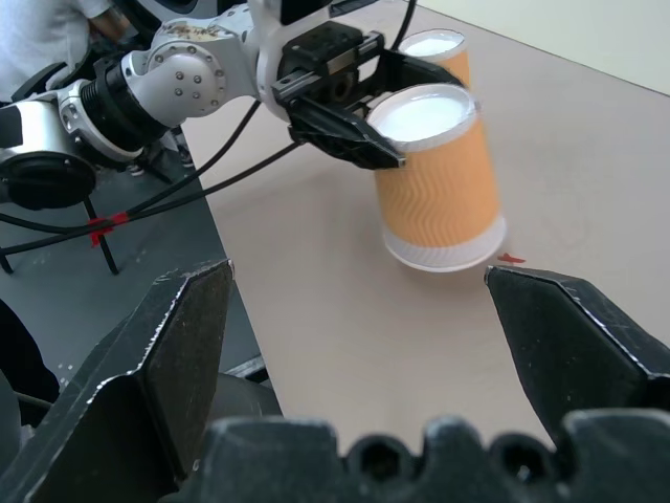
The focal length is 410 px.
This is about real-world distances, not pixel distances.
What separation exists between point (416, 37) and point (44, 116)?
11.47 inches

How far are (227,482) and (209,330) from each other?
0.040 m

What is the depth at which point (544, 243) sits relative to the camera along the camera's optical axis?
0.898 ft

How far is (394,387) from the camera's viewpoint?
0.231 meters

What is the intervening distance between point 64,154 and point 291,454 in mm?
339

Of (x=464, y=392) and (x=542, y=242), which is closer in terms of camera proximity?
(x=464, y=392)

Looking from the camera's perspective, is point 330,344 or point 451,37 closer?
point 330,344

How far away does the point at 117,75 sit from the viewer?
0.997 feet

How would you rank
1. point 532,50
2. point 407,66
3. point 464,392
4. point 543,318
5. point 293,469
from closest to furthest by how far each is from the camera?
point 293,469 < point 543,318 < point 464,392 < point 407,66 < point 532,50

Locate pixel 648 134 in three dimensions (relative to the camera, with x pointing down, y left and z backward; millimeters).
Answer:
(-88, -250, -325)

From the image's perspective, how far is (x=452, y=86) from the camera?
0.235 meters

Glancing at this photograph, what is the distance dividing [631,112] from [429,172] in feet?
0.816

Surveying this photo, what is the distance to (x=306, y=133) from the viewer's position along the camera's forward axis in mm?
253

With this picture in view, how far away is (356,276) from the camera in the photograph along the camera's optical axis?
0.289 metres

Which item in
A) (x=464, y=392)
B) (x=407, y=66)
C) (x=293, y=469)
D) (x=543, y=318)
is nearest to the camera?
(x=293, y=469)

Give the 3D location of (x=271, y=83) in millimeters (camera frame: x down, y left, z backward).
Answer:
(-105, 37, -268)

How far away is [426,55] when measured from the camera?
30.1cm

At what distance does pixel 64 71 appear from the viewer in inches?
15.86

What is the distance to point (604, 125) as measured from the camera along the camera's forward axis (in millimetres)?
345

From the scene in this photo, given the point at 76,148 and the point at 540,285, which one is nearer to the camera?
the point at 540,285

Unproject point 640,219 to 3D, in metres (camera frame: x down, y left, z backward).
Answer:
(-0.018, -0.204, -0.271)

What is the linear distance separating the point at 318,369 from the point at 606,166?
0.855 ft

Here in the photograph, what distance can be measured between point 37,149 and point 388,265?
266 mm
